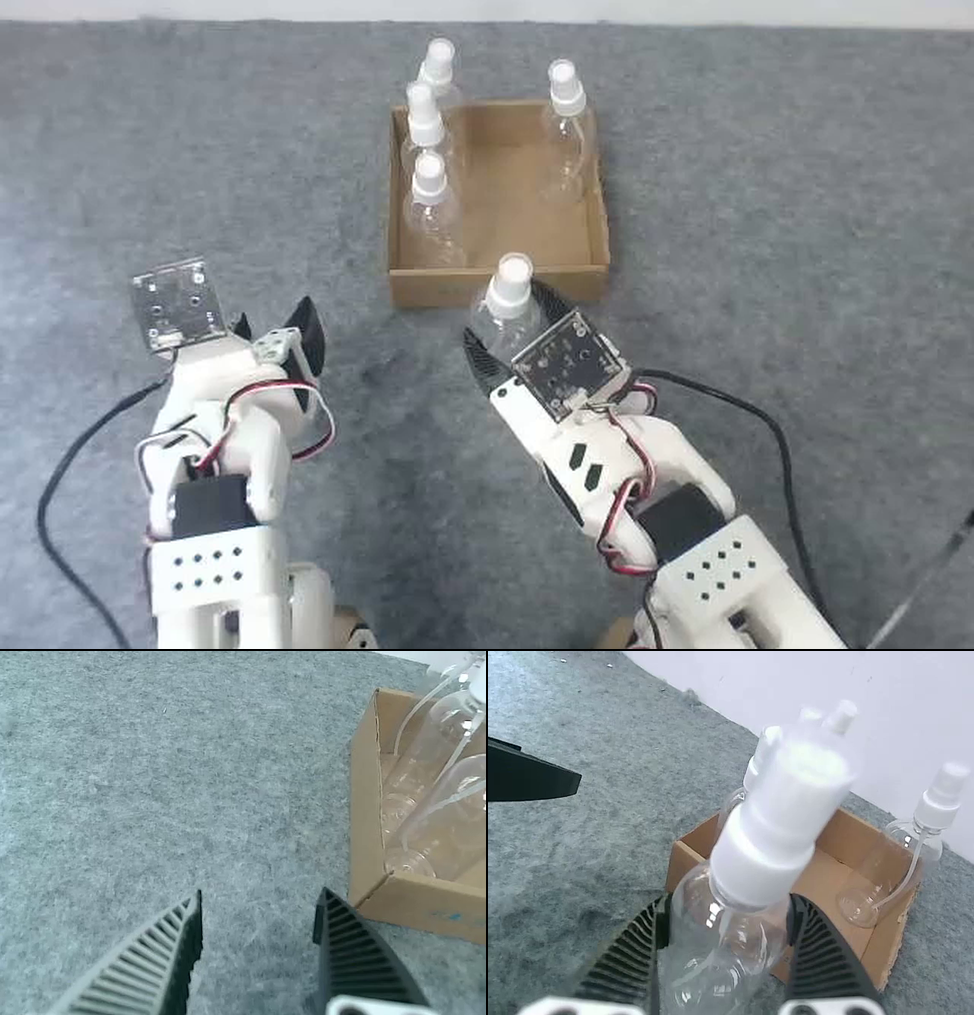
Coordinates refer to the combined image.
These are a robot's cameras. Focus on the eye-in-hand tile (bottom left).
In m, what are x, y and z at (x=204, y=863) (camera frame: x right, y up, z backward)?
(-0.021, -0.017, -0.214)

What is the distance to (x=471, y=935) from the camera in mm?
200

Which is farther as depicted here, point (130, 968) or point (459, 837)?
point (459, 837)

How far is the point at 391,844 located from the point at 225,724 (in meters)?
0.139

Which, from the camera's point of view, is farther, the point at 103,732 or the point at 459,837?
the point at 103,732

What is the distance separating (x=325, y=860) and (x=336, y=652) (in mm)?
201

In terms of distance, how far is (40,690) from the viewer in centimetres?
27.9

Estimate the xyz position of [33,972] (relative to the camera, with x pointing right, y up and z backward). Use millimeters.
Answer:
(-99, -67, -182)

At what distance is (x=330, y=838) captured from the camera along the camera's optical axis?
0.226m

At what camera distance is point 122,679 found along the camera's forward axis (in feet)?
0.943

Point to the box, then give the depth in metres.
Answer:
(426, 901), 0.181 metres

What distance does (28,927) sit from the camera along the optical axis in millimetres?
193

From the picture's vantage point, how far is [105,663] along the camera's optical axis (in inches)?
11.65

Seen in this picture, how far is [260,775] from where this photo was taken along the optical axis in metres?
0.248

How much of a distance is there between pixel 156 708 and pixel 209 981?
189mm

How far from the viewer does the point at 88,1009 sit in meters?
0.079

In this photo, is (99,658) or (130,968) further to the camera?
(99,658)

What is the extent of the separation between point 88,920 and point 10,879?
0.050m
